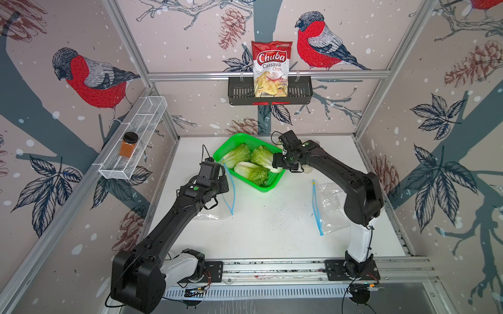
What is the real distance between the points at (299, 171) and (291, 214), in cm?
26.7
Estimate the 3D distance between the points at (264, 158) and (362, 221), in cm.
56.5
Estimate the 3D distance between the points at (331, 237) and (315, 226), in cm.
7.4
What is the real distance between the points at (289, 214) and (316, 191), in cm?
17.6
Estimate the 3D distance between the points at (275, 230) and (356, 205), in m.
0.451
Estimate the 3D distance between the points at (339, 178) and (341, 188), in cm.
3.2
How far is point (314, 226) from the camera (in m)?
0.871
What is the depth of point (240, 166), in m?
0.995
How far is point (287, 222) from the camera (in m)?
0.879
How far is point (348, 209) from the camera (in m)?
0.538
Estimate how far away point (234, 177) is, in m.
0.995
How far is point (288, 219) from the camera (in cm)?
88.8
